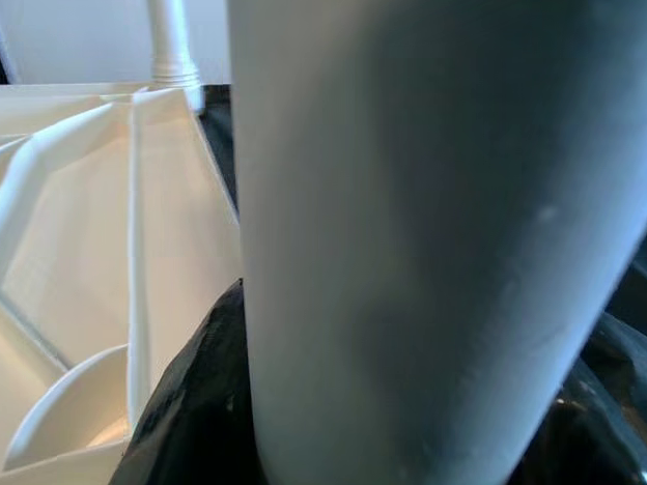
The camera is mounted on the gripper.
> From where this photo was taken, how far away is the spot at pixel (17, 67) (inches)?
18.8
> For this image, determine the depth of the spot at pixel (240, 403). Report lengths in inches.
2.4
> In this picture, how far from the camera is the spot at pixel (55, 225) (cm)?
20.0
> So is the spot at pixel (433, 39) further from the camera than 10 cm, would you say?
No.
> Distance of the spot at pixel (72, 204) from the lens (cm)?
21.7
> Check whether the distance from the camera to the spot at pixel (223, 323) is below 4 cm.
No.
